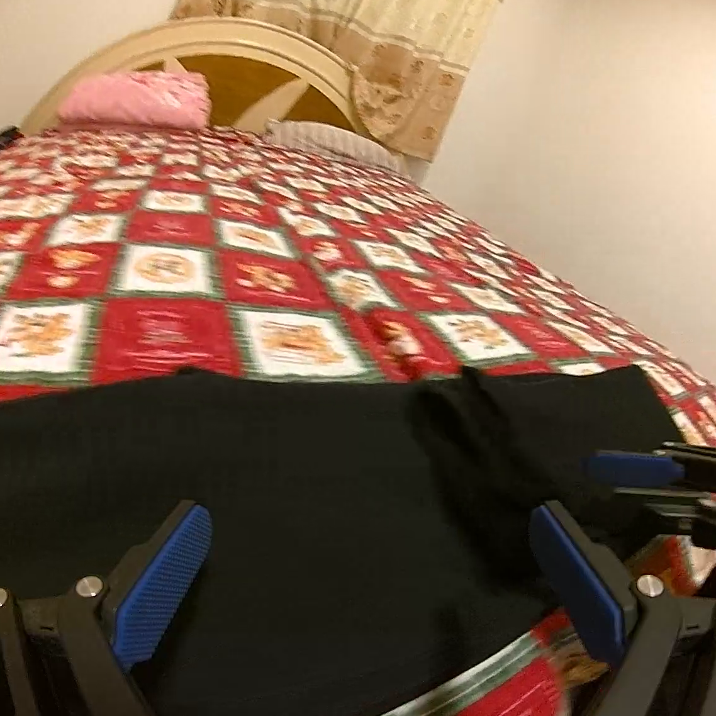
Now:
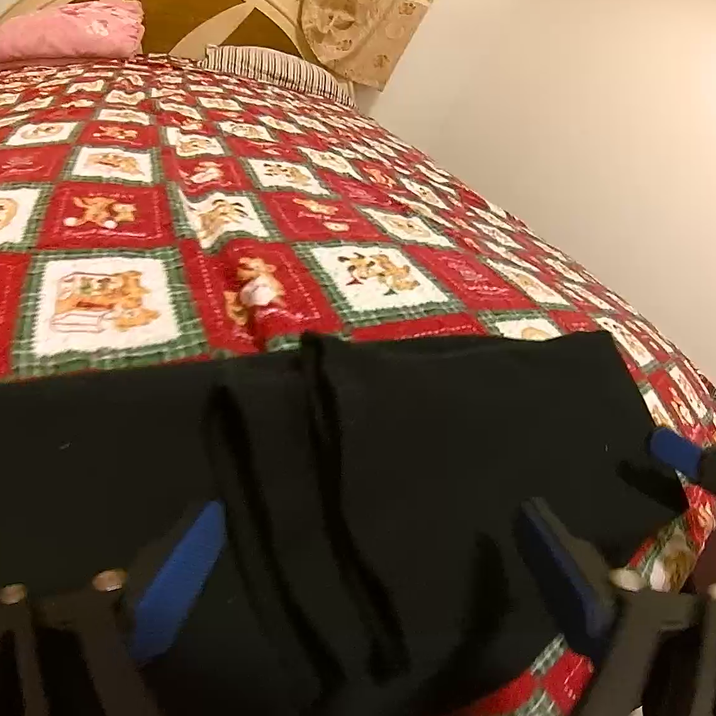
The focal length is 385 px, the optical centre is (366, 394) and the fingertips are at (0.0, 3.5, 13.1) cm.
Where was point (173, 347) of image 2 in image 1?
[364, 377]
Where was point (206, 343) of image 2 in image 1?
[387, 376]
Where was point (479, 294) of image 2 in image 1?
[547, 347]
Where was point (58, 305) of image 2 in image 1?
[264, 342]
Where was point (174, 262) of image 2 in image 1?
[341, 322]
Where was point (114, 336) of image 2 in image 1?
[319, 367]
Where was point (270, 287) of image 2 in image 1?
[414, 342]
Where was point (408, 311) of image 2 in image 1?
[504, 359]
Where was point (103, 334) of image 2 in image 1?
[310, 365]
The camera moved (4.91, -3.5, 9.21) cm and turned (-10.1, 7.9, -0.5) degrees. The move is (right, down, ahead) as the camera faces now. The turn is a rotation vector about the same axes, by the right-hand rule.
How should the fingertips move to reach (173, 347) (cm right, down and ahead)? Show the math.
In image 1: (364, 377)
Lens distortion: too large to triangulate
Estimated depth ~ 15.8 cm
Right of the camera ~ -8.7 cm
Down from the camera ~ -2.1 cm
From the fingertips = (right, down, depth) - fingertips = (-8.7, -2.1, 15.8) - (0.0, 3.5, 13.1) = (-8.7, -5.6, 2.7) cm
Between the fingers? no
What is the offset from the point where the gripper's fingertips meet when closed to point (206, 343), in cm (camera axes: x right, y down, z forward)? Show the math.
In image 1: (387, 376)
Lens distortion: too large to triangulate
Estimated depth ~ 16.7 cm
Right of the camera ~ -7.4 cm
Down from the camera ~ -2.3 cm
From the fingertips = (right, down, depth) - fingertips = (-7.4, -2.3, 16.7) - (0.0, 3.5, 13.1) = (-7.4, -5.8, 3.6) cm
Between the fingers? no
